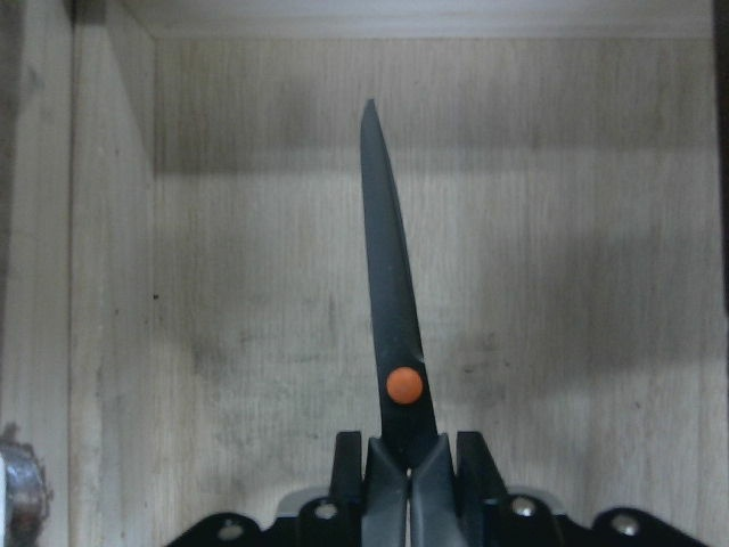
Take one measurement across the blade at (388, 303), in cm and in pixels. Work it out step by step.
Actual size ≈ 10.9 cm
Opposite edges: (361, 136), (415, 466)
Size in pixels = √((415 - 361)² + (466 - 136)²) = 334 px
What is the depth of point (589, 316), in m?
0.19
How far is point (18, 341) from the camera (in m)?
0.13
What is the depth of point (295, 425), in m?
0.19
